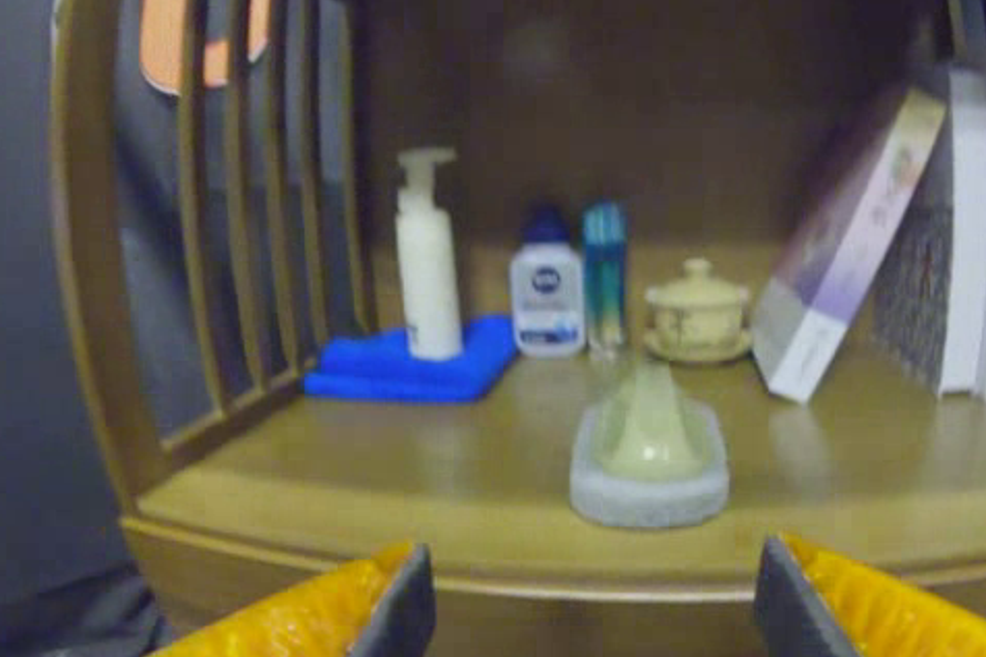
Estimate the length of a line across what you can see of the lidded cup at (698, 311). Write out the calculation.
Actual span ≈ 8.0 cm
Edges: (643, 311), (748, 311)
Apparent span = 748 - 643 = 105 px
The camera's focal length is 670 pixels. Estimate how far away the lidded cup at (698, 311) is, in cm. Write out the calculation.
Depth = focal length × actual span / apparent span = 670 × 8.0 / 105 = 51.0 cm
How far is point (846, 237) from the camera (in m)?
0.396
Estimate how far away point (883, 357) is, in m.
0.487
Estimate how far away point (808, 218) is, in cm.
51.0
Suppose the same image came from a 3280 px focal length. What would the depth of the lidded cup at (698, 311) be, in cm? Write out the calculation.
Depth = focal length × actual span / apparent span = 3280 × 8.0 / 105 = 249.9 cm
